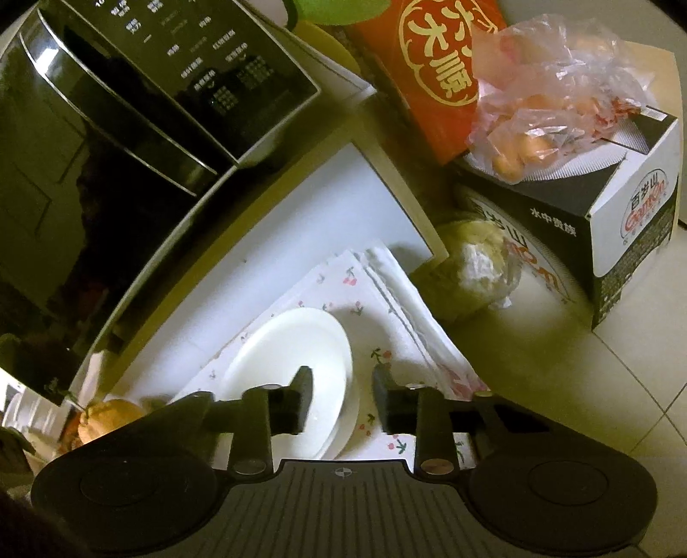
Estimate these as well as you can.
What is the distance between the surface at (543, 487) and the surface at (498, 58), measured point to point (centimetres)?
38.5
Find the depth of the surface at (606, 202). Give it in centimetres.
21.6
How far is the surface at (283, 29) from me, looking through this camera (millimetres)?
178
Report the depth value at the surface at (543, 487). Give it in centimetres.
4.4
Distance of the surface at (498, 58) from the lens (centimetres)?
25.0
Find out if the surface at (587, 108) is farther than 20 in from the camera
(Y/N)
N
